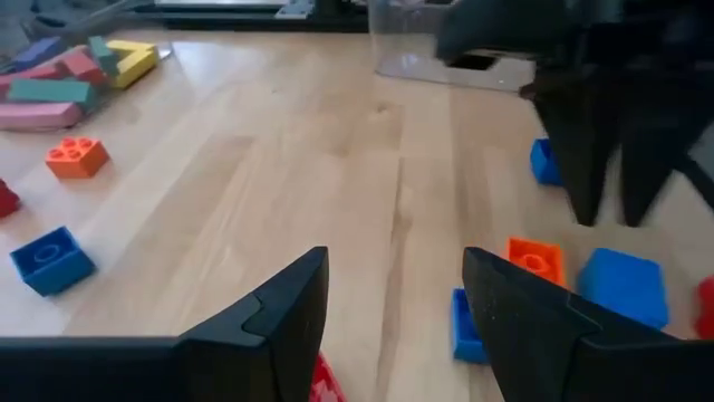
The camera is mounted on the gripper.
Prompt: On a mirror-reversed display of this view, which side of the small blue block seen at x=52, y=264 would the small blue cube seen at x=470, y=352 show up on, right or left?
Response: left

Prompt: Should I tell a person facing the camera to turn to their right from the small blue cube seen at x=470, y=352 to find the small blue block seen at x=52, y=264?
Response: yes

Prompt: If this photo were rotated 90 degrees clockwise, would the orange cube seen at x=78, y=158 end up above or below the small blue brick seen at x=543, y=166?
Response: above

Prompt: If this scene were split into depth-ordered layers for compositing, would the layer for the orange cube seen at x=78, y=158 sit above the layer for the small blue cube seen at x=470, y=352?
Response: no

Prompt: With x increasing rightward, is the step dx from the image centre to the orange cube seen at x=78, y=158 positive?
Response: no

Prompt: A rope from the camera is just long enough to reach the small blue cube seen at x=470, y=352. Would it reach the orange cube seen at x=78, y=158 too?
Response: no

